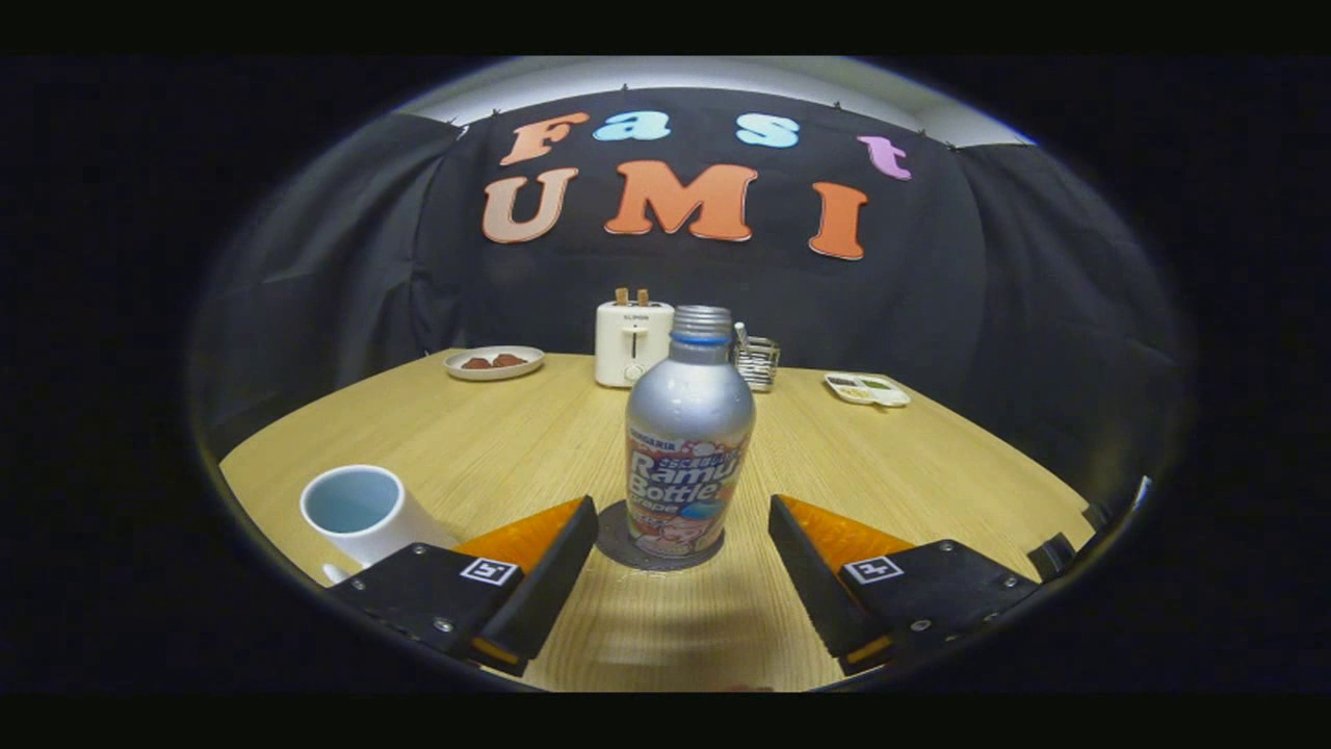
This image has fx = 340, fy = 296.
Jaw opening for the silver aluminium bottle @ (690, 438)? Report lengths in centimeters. 5.7 cm
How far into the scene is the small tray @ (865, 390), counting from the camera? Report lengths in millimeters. 530 mm
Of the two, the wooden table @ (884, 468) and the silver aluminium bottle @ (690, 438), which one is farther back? the wooden table
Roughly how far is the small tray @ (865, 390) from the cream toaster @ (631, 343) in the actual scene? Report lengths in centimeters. 40.6 cm
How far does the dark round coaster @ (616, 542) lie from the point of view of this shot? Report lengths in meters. 0.205 m
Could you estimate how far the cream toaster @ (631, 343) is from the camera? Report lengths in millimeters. 494 mm
